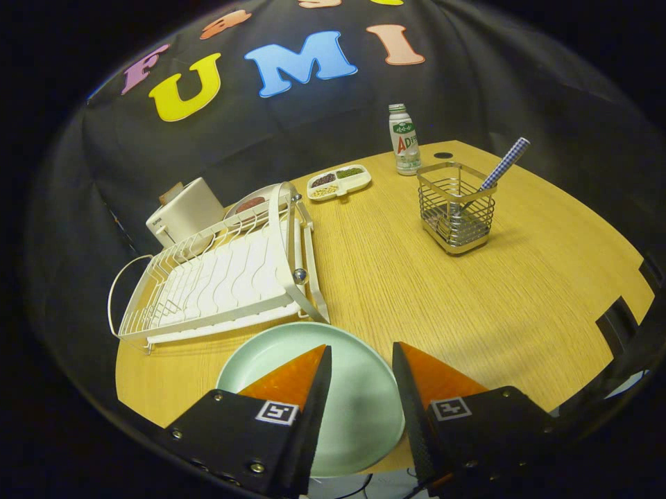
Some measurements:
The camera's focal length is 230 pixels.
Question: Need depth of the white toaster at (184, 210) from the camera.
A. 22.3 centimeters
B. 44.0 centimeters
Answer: B

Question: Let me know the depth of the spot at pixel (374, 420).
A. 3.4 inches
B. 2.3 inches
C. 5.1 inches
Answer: C

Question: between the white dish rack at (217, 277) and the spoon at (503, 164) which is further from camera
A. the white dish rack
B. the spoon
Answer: A

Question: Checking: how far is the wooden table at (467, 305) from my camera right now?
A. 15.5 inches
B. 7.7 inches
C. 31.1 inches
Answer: B

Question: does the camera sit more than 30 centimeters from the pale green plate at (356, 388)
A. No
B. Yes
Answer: A

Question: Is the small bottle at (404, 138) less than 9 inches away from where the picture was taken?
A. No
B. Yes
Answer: A

